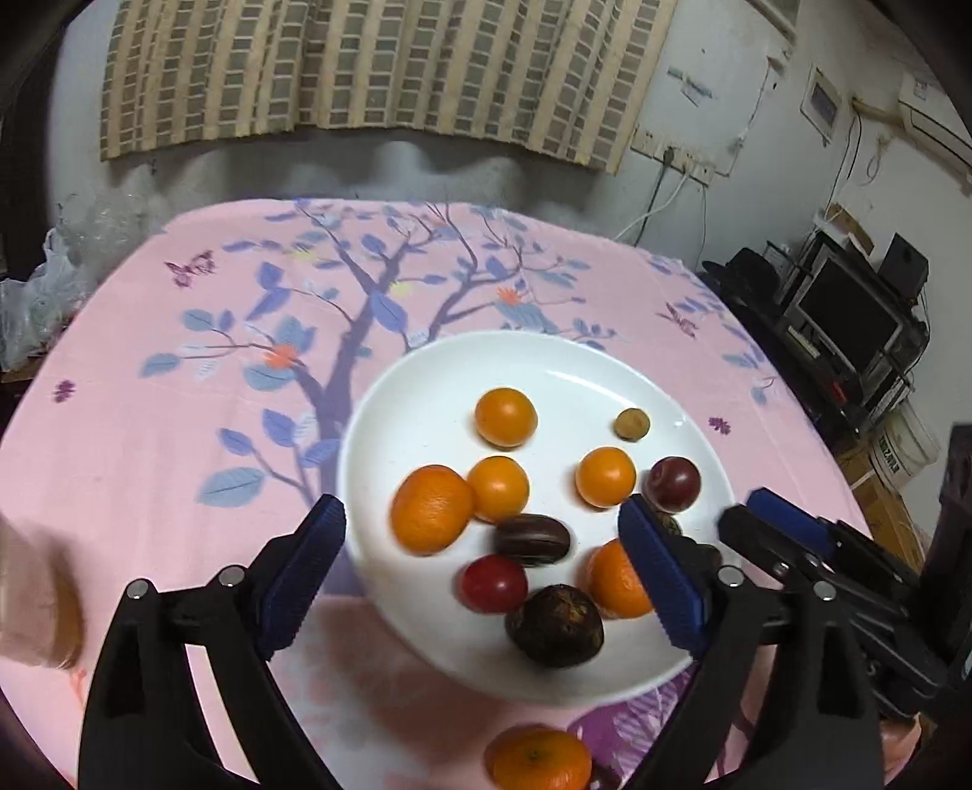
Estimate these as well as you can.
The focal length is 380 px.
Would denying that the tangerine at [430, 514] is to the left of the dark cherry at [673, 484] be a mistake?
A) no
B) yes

B) yes

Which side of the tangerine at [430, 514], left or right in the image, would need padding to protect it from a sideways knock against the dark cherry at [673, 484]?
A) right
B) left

A) right

